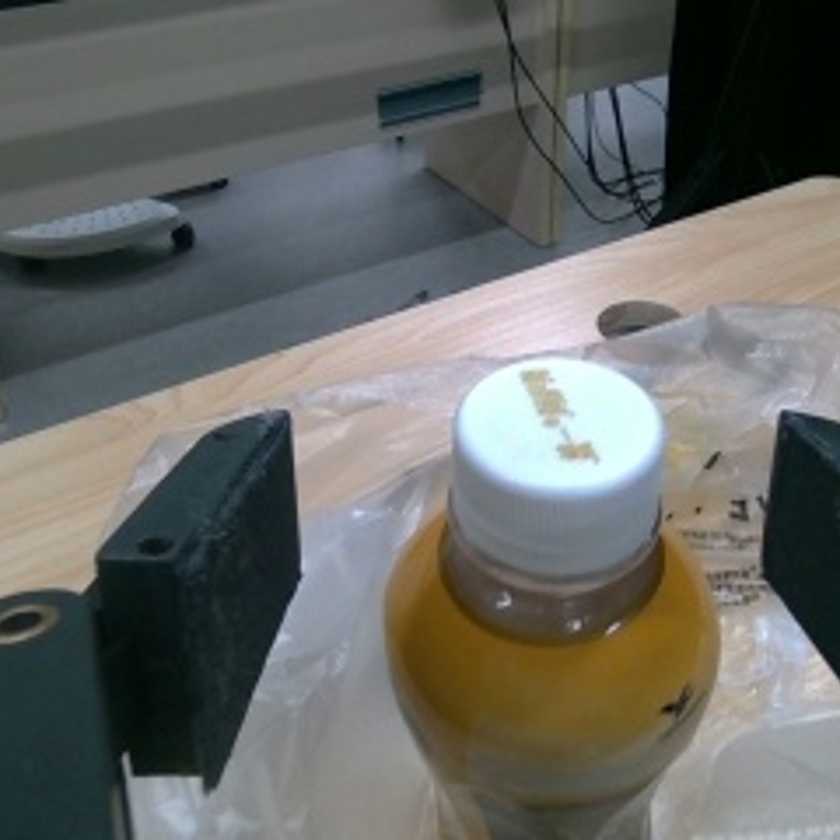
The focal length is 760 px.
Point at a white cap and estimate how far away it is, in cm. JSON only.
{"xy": [558, 432], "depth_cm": 10.4}
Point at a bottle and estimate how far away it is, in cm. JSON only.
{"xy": [551, 624], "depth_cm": 11.1}
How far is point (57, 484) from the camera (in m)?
0.339
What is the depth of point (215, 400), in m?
0.381
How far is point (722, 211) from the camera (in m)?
0.515
